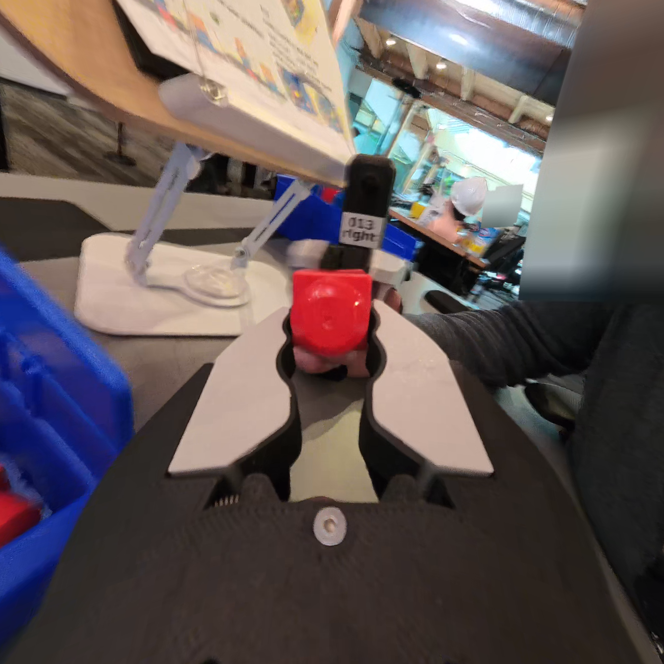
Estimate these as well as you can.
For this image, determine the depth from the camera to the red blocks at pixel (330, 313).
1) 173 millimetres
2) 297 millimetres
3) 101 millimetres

3)

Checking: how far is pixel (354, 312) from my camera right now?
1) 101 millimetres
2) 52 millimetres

1)

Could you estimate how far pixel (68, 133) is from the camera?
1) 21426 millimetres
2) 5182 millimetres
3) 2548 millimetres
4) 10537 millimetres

3)

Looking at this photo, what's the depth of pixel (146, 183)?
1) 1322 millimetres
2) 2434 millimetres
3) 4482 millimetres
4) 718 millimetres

2)

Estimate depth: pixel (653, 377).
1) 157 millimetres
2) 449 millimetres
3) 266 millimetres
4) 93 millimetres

3)

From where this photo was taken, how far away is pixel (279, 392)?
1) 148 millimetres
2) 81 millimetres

2)

